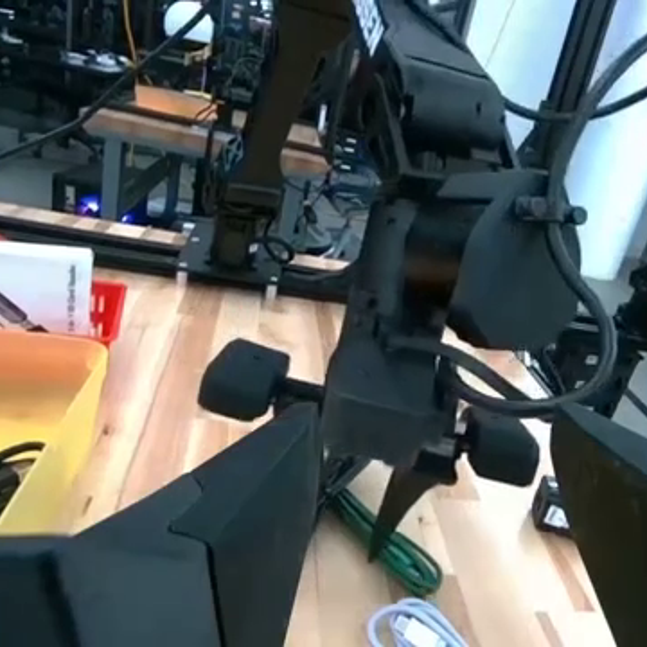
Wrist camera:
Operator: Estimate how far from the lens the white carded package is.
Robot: 16.4 inches
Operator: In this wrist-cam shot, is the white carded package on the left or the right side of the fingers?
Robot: left
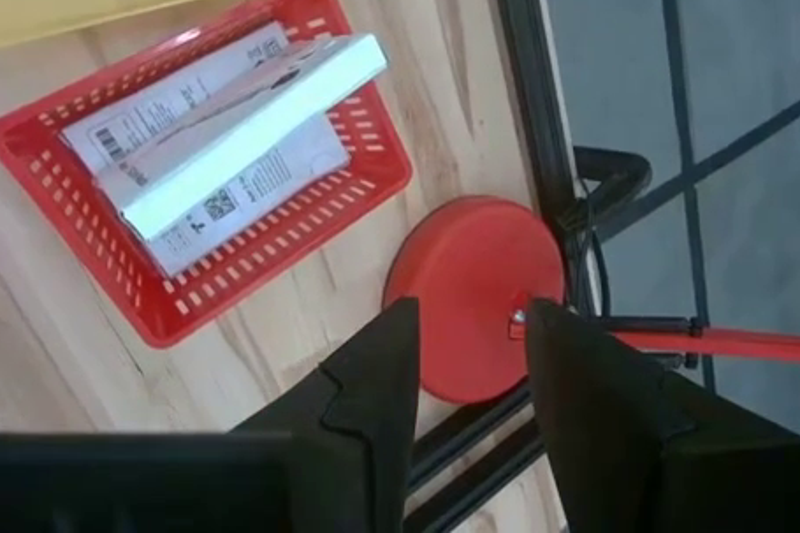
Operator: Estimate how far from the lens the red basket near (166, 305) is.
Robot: 10.6 inches
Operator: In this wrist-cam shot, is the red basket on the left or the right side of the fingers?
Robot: left
